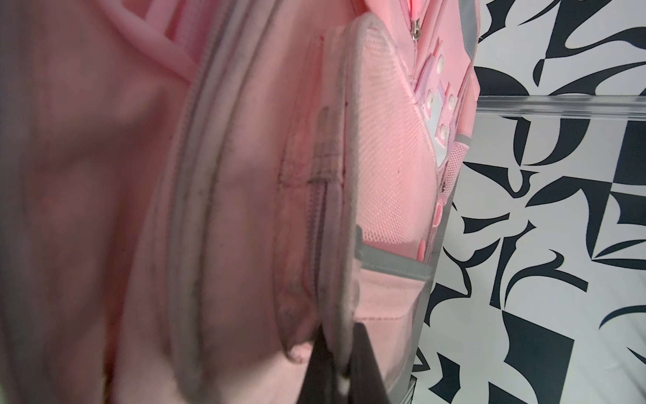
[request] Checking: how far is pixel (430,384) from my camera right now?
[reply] approx. 663 millimetres
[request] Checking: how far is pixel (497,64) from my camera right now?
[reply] approx. 510 millimetres
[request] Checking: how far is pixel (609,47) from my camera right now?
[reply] approx. 394 millimetres
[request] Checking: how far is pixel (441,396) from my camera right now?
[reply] approx. 642 millimetres
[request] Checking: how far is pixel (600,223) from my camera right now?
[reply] approx. 498 millimetres
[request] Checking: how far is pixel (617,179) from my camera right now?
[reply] approx. 492 millimetres
